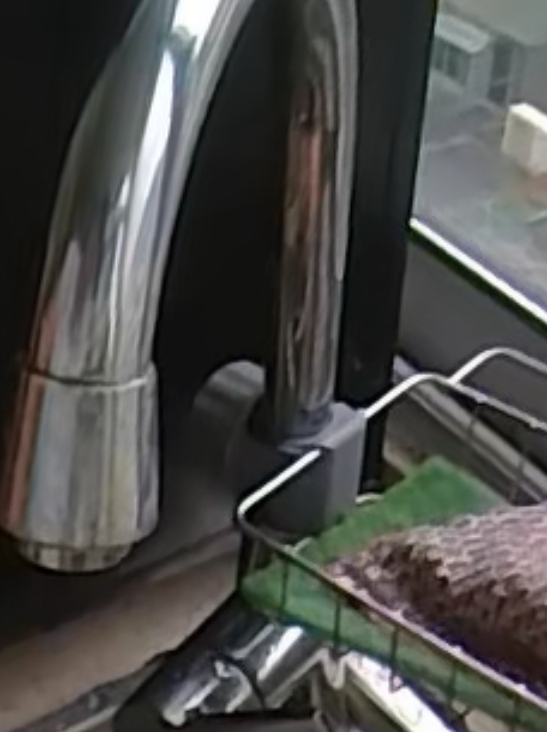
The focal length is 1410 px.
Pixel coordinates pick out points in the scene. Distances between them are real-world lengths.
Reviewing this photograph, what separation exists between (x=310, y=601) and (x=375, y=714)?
151mm

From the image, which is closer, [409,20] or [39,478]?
[39,478]

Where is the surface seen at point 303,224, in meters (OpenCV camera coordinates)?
(0.009, -0.041, 0.419)

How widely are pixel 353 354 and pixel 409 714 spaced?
0.15 meters

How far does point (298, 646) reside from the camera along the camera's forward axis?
1.716 ft

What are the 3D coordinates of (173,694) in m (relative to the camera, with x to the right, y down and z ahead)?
(-0.035, 0.115, 0.487)

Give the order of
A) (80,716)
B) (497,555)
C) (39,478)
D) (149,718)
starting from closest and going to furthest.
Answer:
(39,478)
(497,555)
(149,718)
(80,716)

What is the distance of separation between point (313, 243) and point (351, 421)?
0.250ft

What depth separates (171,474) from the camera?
63.0 centimetres

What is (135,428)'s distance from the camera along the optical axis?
0.891 ft

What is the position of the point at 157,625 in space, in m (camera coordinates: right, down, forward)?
(-0.051, 0.113, 0.610)

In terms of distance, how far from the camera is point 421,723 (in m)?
0.57

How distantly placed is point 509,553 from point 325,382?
0.289 feet

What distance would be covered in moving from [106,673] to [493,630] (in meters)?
0.23

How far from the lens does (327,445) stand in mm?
469

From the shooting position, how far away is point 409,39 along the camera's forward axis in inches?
20.49

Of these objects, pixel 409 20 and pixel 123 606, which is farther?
pixel 123 606

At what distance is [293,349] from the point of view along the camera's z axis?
46.3 cm

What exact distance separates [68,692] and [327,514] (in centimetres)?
17.2

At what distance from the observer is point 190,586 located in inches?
24.19

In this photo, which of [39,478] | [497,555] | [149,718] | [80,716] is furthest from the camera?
[80,716]

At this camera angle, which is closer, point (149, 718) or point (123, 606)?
point (149, 718)

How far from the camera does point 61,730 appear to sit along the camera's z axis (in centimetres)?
55.9
